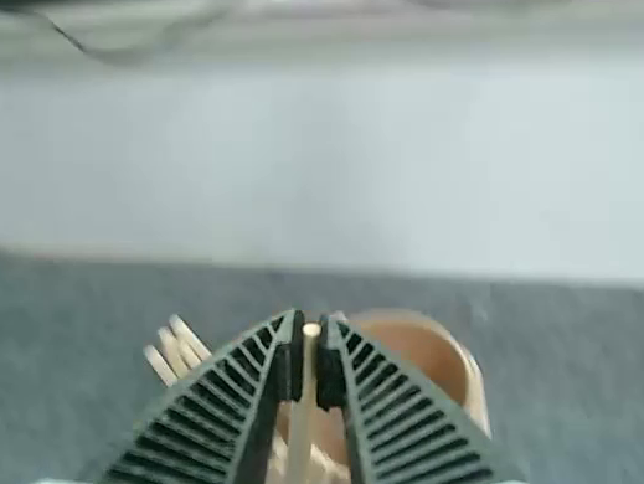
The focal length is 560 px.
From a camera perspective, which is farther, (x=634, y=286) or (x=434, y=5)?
(x=634, y=286)

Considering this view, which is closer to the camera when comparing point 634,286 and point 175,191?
point 634,286

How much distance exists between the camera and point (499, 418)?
1.323 ft

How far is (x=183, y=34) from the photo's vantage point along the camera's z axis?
367mm

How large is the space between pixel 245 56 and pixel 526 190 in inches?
9.19

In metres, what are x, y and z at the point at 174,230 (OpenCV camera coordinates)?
(-0.147, -0.012, 0.563)

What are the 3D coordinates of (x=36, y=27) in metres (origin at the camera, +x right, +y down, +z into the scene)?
(-0.197, -0.148, 0.392)

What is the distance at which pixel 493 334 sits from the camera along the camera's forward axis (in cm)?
45.3

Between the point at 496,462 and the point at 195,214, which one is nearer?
the point at 496,462

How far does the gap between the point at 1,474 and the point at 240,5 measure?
1.310 feet

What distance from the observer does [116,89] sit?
45.2 centimetres

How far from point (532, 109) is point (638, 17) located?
0.082 m

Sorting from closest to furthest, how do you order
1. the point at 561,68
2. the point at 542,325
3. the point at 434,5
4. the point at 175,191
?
the point at 434,5 < the point at 561,68 < the point at 542,325 < the point at 175,191

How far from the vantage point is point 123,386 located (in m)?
0.493

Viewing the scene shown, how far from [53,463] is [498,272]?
0.396 m

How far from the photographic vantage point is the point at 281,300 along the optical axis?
1.726ft

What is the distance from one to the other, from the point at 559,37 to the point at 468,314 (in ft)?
0.769

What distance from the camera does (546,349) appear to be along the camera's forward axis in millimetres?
434

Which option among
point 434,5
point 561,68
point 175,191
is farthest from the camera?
point 175,191

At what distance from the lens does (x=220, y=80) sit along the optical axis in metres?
0.420

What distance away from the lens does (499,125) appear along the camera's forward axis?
388 millimetres

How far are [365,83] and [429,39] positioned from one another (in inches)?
2.23

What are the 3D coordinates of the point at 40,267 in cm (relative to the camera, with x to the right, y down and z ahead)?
(-30.8, 2.7, 63.0)
